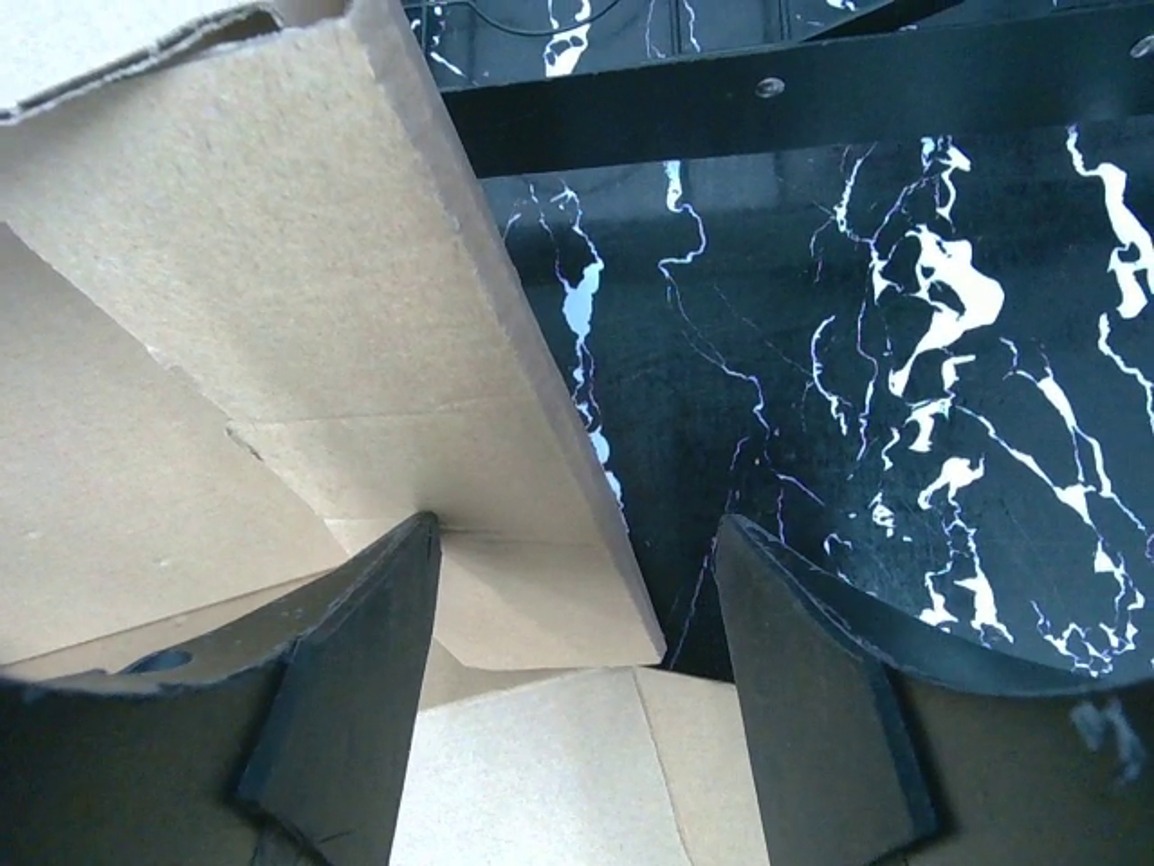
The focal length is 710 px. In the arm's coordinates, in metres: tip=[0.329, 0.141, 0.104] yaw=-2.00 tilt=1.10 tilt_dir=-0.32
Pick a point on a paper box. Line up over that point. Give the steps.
Paper box: at (274, 350)
Going straight down, the gripper lands at: (576, 532)
Gap right in the picture ≈ -0.039 m
Gap up in the picture ≈ 0.026 m
Picture right, in the arm's axes = (cos(yaw), sin(yaw)) = (cos(-2.00), sin(-2.00)) = (-0.416, -0.909)
Picture up, in the arm's axes = (-sin(yaw), cos(yaw)) = (0.909, -0.416)
Move = gap right · picture right + gap up · picture up = -0.039 · (-0.416, -0.909) + 0.026 · (0.909, -0.416) = (0.040, 0.025) m
New position = tip + move = (0.329, 0.141) + (0.040, 0.025) = (0.369, 0.166) m
Distance to move = √(0.040² + 0.025²) = 0.047 m
Lined up before the move (within 0.02 m)? 0.047 ≥ 0.02, so no
